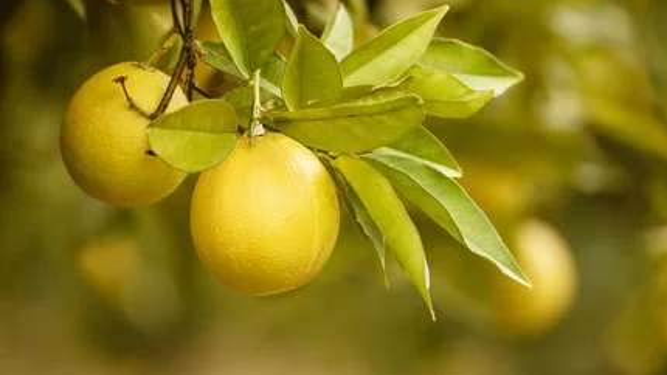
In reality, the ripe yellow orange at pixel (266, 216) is seven centimetres wide.
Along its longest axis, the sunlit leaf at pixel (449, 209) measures ten centimetres.
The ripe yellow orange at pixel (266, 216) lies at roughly seventy-three centimetres from the camera.
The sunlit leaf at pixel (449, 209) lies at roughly seventy-six centimetres from the camera.
